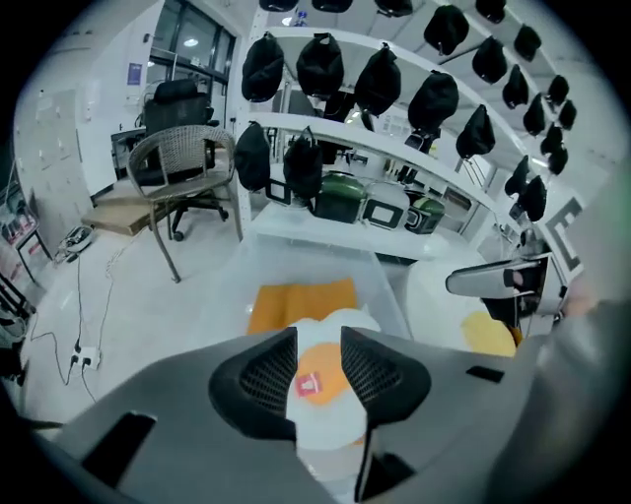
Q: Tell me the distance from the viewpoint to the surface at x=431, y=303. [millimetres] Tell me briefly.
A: Around 457 mm.
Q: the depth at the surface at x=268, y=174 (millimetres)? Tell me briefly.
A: It's 527 mm away.
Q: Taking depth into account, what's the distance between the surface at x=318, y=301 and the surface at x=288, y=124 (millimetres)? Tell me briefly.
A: They're about 641 mm apart.
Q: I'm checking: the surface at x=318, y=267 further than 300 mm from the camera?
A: yep
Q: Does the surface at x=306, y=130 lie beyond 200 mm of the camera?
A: yep
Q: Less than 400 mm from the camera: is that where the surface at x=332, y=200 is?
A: nope
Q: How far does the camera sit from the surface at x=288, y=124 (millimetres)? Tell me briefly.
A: That's 432 mm.
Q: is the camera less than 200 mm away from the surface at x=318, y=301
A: nope
